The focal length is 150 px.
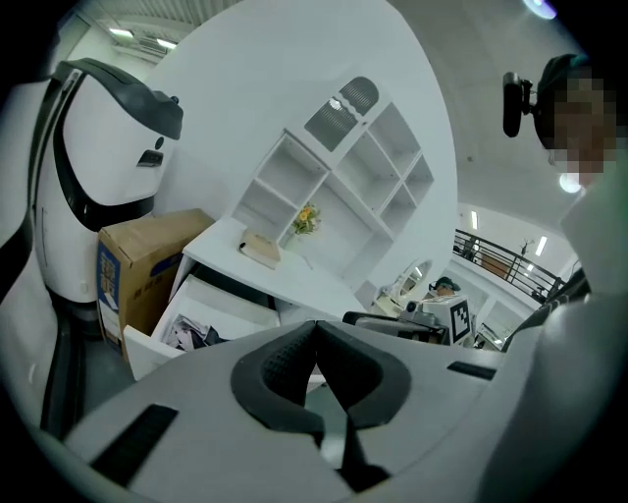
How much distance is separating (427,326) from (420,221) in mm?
1646

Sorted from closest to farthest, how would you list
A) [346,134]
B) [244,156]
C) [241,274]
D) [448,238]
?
[241,274]
[346,134]
[244,156]
[448,238]

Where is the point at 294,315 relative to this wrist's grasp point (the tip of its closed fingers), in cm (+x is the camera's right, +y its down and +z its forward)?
(-8.0, 19.0, 41.0)

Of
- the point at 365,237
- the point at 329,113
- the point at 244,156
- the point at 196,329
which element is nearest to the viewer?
the point at 196,329

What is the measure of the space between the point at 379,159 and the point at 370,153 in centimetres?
7.0

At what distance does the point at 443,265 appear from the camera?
2.034 meters

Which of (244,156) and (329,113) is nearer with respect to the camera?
(329,113)

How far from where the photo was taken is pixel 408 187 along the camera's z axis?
3.707 ft

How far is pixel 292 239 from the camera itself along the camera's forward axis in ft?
3.095

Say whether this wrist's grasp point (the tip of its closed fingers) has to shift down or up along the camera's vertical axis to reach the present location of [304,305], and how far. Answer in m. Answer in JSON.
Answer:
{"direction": "down", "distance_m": 0.144}

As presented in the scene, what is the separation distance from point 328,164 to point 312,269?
625 millimetres

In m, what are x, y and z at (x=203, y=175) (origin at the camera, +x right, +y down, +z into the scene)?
(-0.659, -0.447, 0.708)

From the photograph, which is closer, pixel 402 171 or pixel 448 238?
pixel 402 171

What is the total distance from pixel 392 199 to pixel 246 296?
1.299 metres

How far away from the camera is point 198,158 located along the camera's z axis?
26.04 inches

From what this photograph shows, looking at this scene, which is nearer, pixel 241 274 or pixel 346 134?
pixel 241 274

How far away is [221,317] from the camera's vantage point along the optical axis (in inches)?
17.29

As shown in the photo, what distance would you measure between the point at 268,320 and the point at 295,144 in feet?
2.613

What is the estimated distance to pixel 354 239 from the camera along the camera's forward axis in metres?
1.218

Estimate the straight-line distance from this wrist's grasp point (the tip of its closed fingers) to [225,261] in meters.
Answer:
0.398

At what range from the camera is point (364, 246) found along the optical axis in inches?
49.73

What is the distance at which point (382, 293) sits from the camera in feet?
5.387

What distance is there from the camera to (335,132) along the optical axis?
627mm

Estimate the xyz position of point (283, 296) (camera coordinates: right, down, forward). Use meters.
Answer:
(-0.102, 0.150, 0.467)

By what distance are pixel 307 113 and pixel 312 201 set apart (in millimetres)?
536

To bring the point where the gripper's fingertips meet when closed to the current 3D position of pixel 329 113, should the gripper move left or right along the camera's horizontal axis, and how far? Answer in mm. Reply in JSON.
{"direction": "right", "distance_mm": 67}

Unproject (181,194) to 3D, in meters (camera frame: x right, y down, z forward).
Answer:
(-0.817, -0.346, 0.696)
